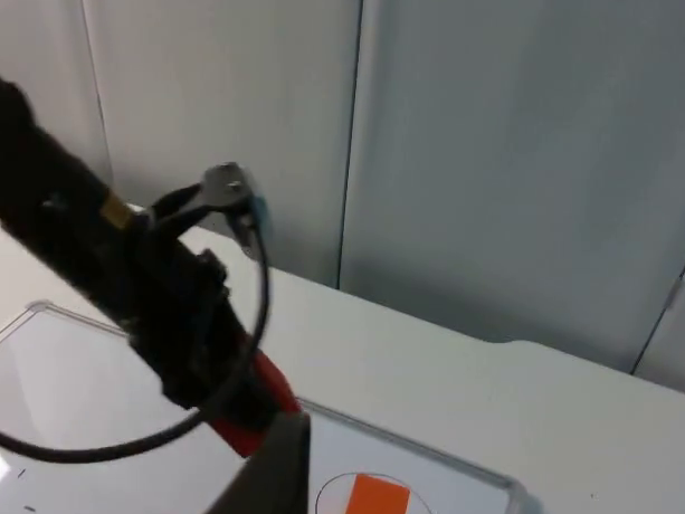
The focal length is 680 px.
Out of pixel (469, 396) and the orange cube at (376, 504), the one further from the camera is pixel (469, 396).
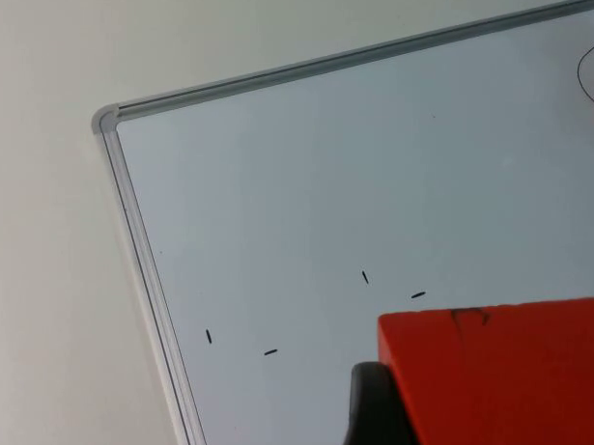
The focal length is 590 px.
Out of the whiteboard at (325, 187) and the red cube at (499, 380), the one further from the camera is the whiteboard.
